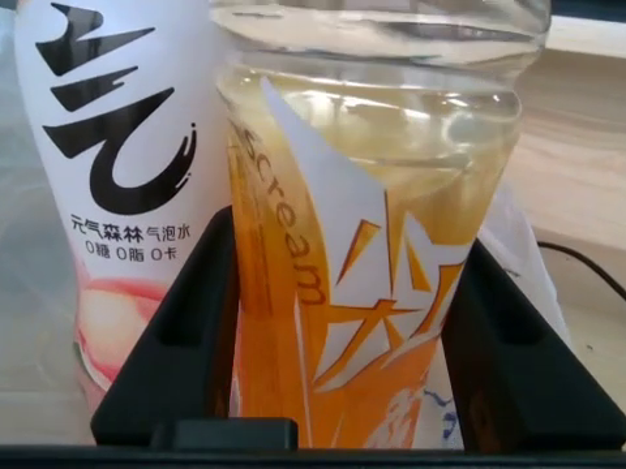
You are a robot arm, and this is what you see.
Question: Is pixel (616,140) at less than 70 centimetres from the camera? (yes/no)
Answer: Yes

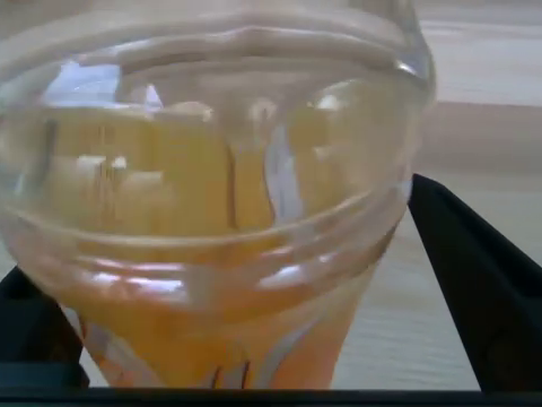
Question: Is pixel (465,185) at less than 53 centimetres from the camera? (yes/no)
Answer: Yes

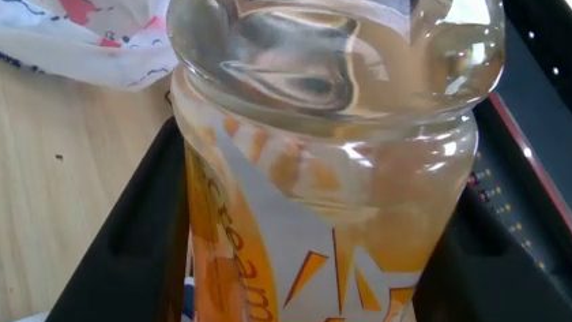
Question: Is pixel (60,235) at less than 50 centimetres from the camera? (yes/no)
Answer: Yes

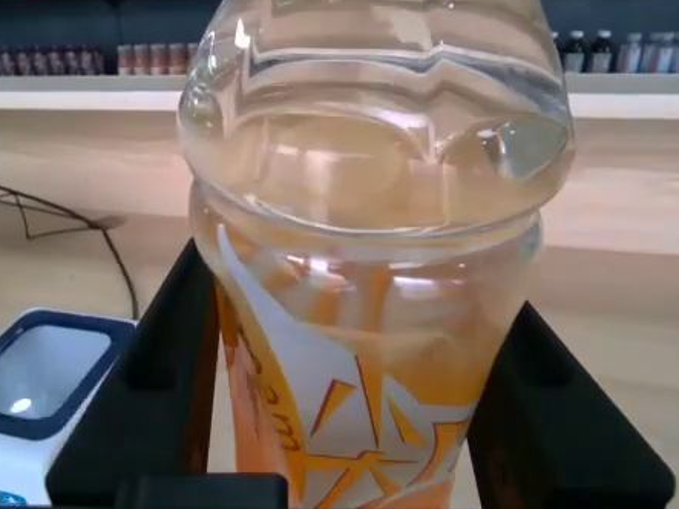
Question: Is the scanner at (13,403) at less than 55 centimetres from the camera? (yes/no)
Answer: Yes

